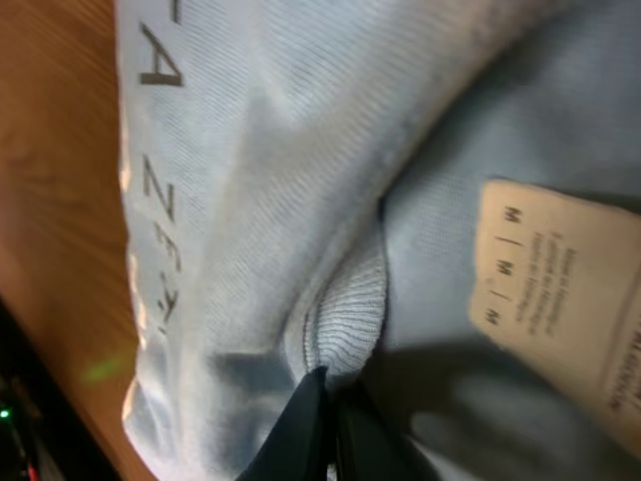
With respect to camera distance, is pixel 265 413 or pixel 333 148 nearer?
pixel 333 148

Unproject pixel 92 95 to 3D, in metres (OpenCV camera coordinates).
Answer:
(-0.105, -0.067, 0.200)

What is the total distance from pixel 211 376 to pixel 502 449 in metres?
0.067

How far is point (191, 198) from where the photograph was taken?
0.093 meters

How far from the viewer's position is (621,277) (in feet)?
0.181

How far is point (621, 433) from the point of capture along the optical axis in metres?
0.060

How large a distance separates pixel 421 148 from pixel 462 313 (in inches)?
1.13

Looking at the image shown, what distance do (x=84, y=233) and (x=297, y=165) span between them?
216 millimetres

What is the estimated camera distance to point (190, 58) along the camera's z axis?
0.079 meters

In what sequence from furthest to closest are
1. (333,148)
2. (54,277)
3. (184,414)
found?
1. (54,277)
2. (184,414)
3. (333,148)

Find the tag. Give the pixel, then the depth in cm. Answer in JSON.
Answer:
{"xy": [629, 321], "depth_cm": 5.5}

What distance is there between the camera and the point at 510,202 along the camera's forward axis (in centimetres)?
6.2

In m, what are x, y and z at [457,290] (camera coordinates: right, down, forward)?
(0.023, 0.008, 0.073)

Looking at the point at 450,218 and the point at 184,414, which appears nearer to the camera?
the point at 450,218

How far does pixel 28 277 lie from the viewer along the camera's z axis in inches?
13.26

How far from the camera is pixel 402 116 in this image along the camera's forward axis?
62 millimetres

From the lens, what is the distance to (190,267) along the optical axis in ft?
0.336
